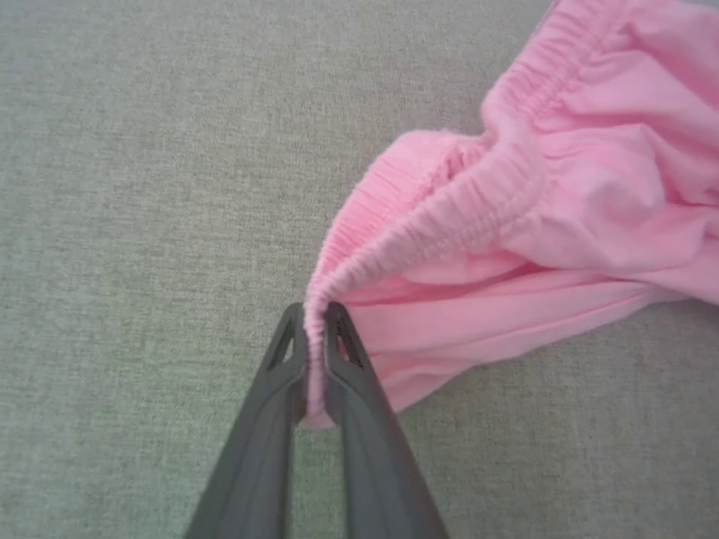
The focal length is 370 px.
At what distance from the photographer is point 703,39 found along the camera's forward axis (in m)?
0.120

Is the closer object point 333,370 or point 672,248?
point 333,370

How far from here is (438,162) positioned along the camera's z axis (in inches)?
4.43

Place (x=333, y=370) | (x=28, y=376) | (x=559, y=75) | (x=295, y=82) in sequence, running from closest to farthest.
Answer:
(x=333, y=370) < (x=28, y=376) < (x=559, y=75) < (x=295, y=82)

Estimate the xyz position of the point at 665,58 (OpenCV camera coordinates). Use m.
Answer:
(0.101, -0.070, 0.126)

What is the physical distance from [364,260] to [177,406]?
2.95 inches

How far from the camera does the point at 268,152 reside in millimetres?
151

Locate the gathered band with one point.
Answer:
[437, 217]

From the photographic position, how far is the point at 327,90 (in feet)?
0.570

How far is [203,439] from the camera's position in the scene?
0.107 meters

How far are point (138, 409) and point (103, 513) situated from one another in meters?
0.030

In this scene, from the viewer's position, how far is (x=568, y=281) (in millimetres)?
127

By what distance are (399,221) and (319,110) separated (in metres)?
0.094

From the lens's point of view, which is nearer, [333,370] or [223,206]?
[333,370]

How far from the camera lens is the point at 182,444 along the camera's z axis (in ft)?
0.346

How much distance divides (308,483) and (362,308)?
5.6 cm

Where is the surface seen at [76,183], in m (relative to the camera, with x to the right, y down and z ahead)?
(-0.107, -0.033, 0.130)

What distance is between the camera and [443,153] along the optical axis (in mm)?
113
